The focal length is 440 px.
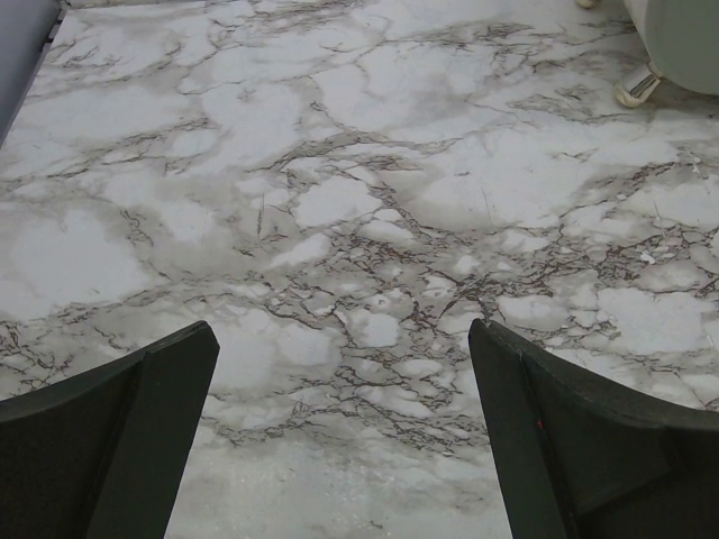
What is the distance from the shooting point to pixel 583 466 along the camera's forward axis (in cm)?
7.6

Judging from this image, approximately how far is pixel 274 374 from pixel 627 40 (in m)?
0.39

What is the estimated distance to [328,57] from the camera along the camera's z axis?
373 millimetres

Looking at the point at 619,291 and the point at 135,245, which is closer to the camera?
the point at 619,291

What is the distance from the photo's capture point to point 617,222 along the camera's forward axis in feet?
0.93

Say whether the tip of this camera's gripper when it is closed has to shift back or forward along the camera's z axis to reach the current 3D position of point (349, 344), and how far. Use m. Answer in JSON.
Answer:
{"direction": "forward", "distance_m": 0.105}

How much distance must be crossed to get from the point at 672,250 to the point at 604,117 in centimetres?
11.7

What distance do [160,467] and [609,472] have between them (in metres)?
0.10

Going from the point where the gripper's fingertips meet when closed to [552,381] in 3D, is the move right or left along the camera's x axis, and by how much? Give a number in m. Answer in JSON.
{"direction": "right", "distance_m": 0.046}

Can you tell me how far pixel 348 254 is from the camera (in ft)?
0.93

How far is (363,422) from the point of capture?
0.23 m

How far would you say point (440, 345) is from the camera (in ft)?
0.82

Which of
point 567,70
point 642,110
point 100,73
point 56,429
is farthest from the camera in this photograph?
point 100,73

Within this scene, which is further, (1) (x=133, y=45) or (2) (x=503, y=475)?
(1) (x=133, y=45)

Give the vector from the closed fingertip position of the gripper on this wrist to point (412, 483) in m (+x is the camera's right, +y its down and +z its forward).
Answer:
(0.032, 0.085, 0.070)

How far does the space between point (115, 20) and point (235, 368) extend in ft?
1.24

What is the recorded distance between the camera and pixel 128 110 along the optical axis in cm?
35.6

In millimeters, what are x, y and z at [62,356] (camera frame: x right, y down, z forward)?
(-180, 48, 260)

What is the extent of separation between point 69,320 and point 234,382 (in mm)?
117

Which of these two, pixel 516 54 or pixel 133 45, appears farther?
pixel 133 45

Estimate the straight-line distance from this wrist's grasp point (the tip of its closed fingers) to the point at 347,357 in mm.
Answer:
105

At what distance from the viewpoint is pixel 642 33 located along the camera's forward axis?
275 mm

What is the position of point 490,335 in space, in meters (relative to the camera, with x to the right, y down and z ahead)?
(0.037, 0.018, 0.130)

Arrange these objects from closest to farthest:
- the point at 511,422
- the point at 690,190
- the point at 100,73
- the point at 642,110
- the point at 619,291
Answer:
the point at 511,422 → the point at 619,291 → the point at 690,190 → the point at 642,110 → the point at 100,73

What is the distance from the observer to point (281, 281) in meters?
0.28

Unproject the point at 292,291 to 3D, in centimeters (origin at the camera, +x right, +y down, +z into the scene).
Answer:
(-4.4, 1.0, 27.2)

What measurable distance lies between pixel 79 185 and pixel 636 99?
413 millimetres
